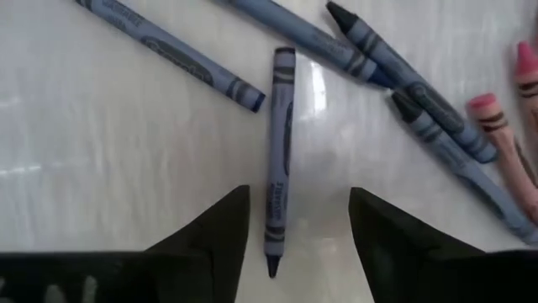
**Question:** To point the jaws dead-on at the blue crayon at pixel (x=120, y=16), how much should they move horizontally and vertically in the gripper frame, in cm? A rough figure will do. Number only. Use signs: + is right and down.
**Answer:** (-6, -7)

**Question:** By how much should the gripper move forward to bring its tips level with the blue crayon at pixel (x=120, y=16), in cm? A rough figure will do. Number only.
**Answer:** 1

